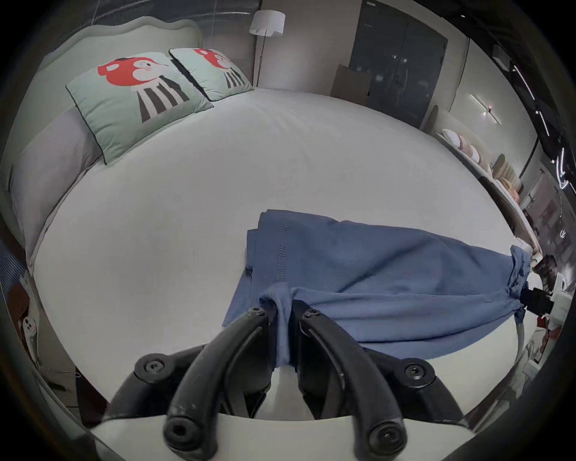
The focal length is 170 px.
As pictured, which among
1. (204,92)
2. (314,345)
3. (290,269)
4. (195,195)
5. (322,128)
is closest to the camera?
(314,345)

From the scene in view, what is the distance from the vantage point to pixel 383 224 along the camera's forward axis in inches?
7.53

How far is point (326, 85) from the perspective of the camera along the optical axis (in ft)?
6.06

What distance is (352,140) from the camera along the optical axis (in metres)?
0.36

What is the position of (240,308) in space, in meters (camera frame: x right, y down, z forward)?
(-0.040, 0.065, 0.129)

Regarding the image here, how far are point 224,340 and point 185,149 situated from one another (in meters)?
0.33

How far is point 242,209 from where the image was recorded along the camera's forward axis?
18.2 centimetres

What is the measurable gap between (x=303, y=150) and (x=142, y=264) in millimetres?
289

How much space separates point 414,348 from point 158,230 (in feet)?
0.97

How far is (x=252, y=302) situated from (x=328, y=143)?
0.32 metres

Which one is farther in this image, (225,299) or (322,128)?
(322,128)

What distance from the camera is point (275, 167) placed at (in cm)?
23.7

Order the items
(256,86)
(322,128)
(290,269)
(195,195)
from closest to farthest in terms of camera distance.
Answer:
(290,269)
(195,195)
(322,128)
(256,86)

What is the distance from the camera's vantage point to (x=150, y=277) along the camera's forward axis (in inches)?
4.80

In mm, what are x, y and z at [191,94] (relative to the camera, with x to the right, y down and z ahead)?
(-298, -417, 358)

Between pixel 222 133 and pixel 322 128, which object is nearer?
pixel 222 133

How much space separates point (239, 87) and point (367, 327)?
40.77 inches

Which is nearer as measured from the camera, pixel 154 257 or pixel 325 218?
pixel 154 257

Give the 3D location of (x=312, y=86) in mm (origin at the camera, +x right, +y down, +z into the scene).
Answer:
(346, -2080, 1890)

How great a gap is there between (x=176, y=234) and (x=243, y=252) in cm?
7.5

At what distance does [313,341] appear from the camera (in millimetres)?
74

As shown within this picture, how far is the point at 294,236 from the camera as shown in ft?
0.55

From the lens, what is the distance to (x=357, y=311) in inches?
5.28
